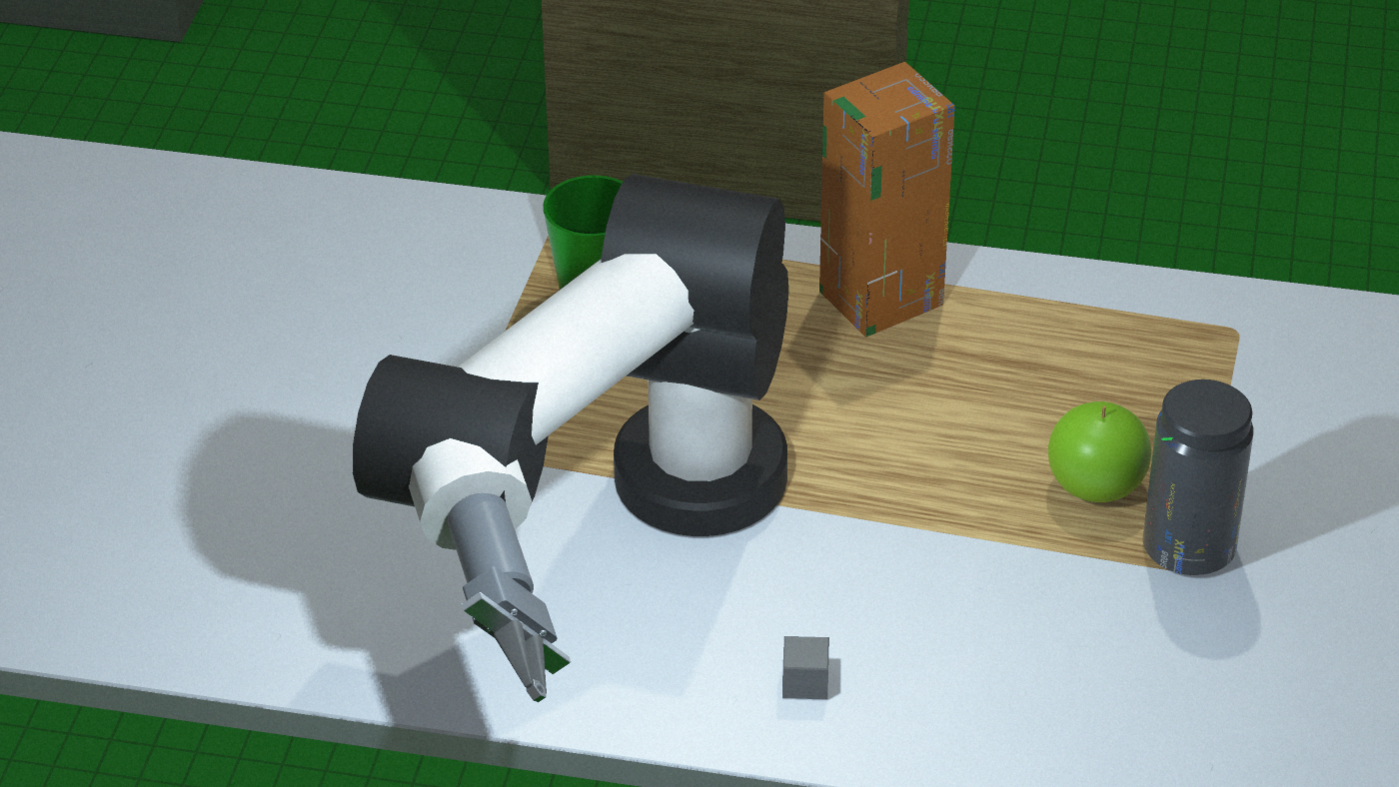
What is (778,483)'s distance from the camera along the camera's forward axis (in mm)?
2460

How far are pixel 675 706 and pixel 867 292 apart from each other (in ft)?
1.43

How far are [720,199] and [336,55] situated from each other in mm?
2300

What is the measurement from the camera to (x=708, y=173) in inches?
165.67

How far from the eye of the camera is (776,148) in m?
4.16

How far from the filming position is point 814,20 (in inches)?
158.06

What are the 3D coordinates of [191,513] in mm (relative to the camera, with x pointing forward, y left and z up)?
(2475, 391, -93)

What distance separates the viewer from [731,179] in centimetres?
420.7

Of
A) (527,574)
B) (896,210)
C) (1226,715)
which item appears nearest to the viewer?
(527,574)

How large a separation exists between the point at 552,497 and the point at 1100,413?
426 millimetres

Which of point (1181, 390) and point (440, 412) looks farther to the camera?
point (1181, 390)

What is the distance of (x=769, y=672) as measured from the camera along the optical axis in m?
2.35

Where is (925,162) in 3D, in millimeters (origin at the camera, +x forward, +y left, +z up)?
(2538, -178, 182)

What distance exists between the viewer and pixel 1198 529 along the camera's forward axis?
2.38m

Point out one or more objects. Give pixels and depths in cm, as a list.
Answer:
- box (885, 198): 253.7 cm
- block (805, 667): 230.4 cm

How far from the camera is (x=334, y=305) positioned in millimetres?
2660

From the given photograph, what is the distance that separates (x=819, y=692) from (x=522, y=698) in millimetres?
215

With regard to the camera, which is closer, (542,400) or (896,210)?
(542,400)
